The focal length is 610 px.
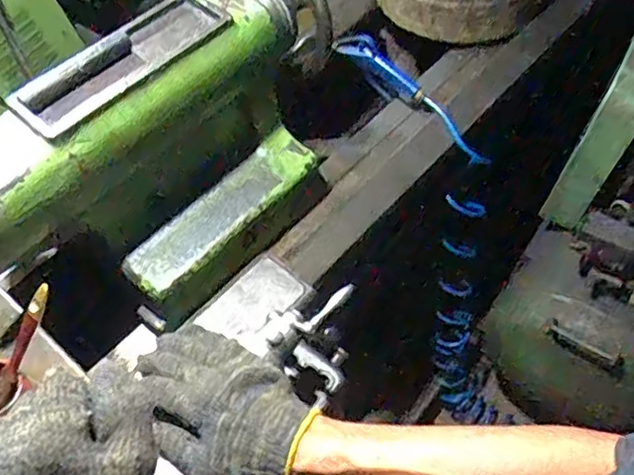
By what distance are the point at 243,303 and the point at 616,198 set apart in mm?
743

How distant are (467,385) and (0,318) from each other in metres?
1.040

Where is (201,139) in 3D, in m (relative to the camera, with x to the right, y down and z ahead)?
(-0.144, -0.122, 0.757)

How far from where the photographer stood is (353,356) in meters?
1.354

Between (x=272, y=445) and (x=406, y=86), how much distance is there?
0.663m

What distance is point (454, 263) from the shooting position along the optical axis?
3.786ft

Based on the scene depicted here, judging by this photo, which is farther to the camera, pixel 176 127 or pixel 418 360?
pixel 418 360

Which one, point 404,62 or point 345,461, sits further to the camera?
point 404,62

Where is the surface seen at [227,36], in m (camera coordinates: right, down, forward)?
(-0.103, -0.229, 0.694)

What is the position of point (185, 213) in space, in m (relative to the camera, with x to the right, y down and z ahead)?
(-0.168, -0.031, 0.773)

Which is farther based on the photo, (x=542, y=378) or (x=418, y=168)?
(x=542, y=378)

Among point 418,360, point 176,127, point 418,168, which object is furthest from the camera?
point 418,360

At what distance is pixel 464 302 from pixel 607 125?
42.2cm

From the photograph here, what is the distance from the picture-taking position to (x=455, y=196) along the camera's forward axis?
40.49 inches

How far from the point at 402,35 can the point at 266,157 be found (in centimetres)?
48.8

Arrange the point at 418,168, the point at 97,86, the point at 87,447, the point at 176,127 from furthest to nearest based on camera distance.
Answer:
the point at 418,168
the point at 176,127
the point at 97,86
the point at 87,447

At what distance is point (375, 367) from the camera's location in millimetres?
1365

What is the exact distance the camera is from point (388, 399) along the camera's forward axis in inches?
56.14

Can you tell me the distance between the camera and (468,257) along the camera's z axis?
1.143m

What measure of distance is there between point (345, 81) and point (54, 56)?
1.090 metres

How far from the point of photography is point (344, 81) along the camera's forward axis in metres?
1.039

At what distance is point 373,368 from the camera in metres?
1.368

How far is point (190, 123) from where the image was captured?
739 millimetres
